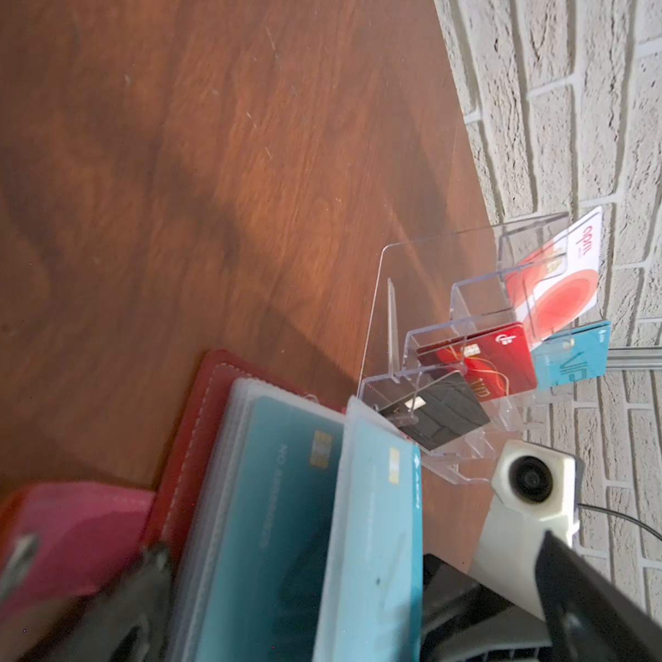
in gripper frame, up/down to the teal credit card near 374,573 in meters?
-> 0.007 m down
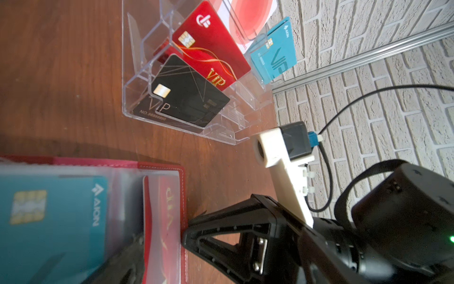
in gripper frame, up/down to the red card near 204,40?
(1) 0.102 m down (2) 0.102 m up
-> (2) 0.102 m up
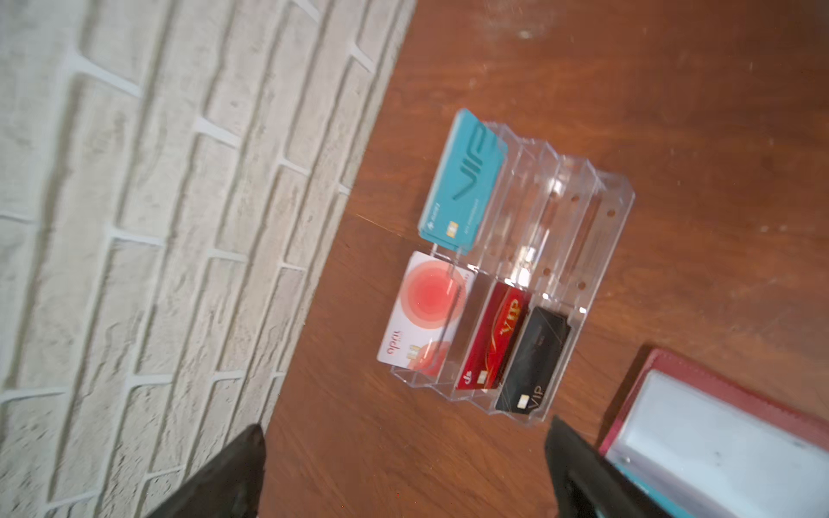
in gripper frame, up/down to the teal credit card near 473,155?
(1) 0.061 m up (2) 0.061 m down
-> (1) 0.061 m up
